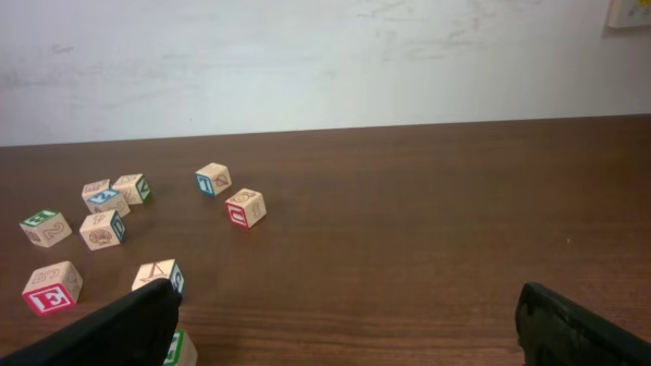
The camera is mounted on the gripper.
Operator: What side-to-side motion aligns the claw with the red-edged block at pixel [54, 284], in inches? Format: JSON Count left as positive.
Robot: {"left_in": 10.1}
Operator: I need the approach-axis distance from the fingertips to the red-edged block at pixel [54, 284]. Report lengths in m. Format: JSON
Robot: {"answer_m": 0.165}
